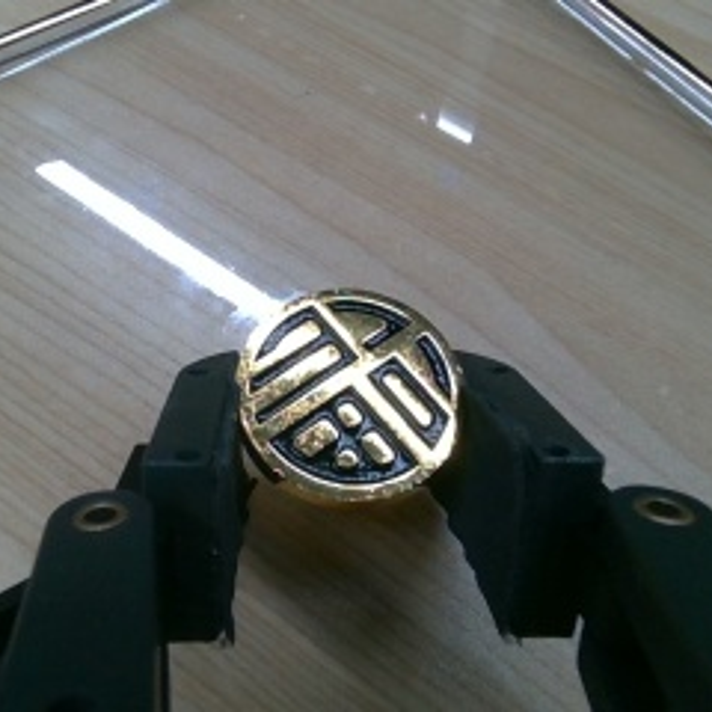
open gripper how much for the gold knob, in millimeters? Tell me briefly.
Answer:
roughly 28 mm
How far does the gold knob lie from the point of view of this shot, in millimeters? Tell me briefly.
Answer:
Its depth is about 86 mm.
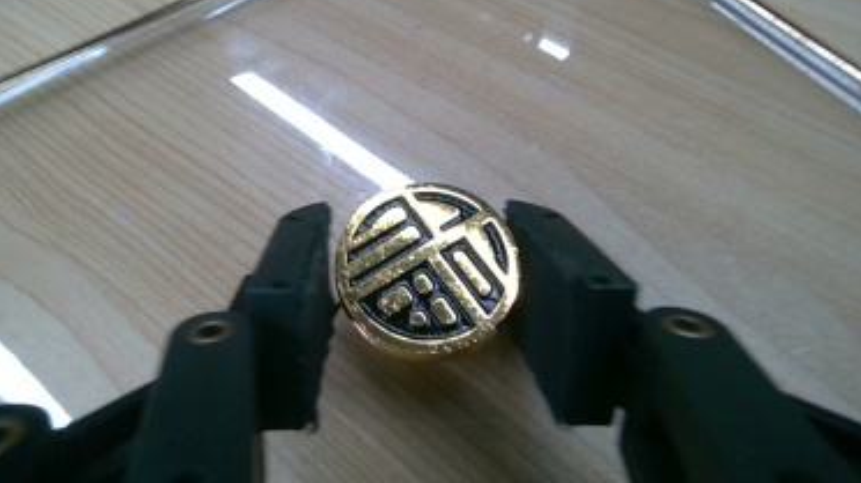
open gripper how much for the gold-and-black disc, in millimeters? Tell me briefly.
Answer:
roughly 27 mm
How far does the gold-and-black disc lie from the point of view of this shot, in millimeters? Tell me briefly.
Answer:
Its depth is about 77 mm.
